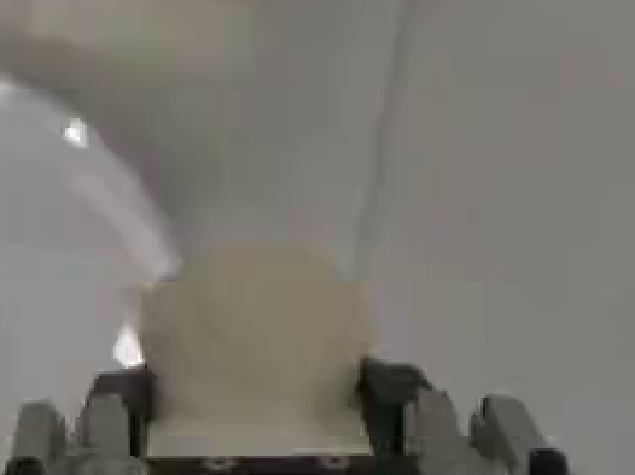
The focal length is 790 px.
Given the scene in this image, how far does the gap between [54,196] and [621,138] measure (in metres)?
0.471

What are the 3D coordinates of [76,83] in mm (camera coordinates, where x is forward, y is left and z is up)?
(432, 138, 88)

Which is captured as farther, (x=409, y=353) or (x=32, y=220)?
(x=409, y=353)

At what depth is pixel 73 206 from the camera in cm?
42.3

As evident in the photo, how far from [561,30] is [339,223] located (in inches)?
9.85

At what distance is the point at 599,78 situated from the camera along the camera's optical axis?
65.6 centimetres

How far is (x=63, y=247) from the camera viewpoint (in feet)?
1.404

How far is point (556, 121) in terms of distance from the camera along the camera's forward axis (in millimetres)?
636

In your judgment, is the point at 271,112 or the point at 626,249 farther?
the point at 626,249

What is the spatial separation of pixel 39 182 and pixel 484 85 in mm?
337

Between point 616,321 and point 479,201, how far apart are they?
183 mm

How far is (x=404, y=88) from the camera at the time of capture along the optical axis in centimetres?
55.6

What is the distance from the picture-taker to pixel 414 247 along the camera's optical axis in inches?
22.47

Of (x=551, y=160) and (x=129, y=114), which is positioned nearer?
(x=129, y=114)

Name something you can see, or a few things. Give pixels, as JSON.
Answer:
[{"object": "clasped bun", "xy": [257, 333]}]

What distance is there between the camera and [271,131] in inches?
19.79

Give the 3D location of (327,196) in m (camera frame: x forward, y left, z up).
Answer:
(0.529, -0.005, 0.028)

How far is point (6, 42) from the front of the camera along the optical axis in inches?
16.09
